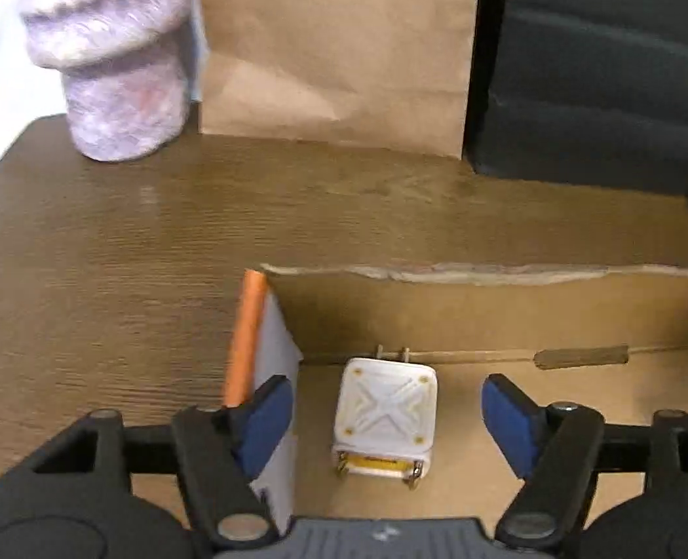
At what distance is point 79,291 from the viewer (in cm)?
27.4

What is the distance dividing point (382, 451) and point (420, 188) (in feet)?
0.667

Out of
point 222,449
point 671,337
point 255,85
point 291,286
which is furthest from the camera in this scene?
point 255,85

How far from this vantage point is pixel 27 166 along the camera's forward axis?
1.190 feet

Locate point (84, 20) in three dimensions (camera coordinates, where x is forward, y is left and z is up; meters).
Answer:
(0.253, 0.173, 0.165)

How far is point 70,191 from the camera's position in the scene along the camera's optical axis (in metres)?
0.337

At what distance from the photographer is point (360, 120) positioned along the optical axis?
1.128 ft

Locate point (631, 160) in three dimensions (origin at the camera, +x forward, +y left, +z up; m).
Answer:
(0.315, -0.216, 0.090)

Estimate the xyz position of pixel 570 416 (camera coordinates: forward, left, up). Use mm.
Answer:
(94, -48, -30)

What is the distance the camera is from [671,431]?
79 millimetres

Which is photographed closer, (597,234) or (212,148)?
(597,234)

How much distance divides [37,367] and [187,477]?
0.733ft

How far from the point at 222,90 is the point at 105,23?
0.115m

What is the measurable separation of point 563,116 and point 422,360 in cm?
19.9

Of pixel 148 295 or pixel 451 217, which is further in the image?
pixel 451 217

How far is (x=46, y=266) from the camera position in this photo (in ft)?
0.943

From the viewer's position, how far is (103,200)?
0.328 metres

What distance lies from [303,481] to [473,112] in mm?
269

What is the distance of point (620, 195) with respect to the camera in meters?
0.332

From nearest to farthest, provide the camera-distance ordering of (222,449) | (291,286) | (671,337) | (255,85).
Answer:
(222,449) < (291,286) < (671,337) < (255,85)

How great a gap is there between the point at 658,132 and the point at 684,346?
16.3cm

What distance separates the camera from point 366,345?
9.17 inches

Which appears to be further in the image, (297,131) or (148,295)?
(297,131)
